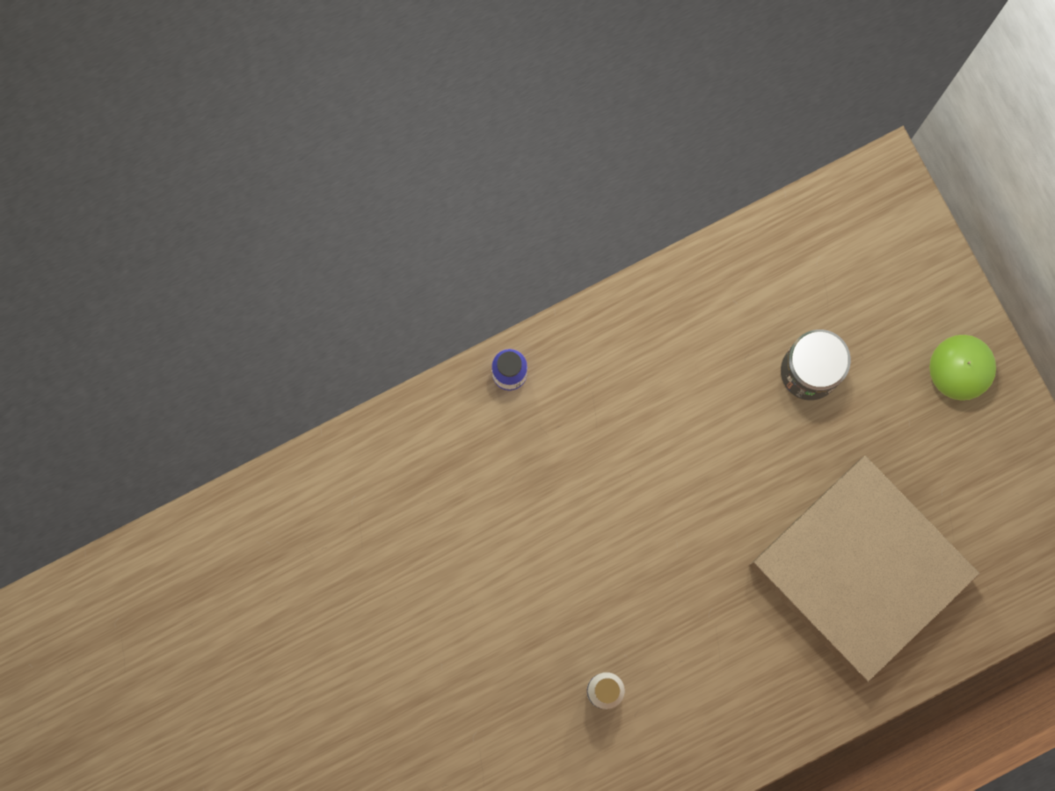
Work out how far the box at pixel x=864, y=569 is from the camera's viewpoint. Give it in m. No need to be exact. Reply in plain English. The camera is separated from the box at pixel x=864, y=569 by 3.0 metres.
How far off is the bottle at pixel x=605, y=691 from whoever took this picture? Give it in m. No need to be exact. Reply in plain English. From the lens, the bottle at pixel x=605, y=691 is about 2.9 metres away.
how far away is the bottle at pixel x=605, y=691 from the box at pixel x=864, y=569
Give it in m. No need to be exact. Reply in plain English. The 3D distance between the box at pixel x=864, y=569 and the bottle at pixel x=605, y=691 comes to 0.3 metres.
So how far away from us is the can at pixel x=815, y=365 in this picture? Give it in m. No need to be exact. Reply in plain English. The depth at the can at pixel x=815, y=365 is 3.0 metres.
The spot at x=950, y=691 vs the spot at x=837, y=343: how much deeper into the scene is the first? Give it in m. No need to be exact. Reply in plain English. Subtracting the depth of the spot at x=837, y=343 from that of the spot at x=950, y=691 gives 0.6 metres.
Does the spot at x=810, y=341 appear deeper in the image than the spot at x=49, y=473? no
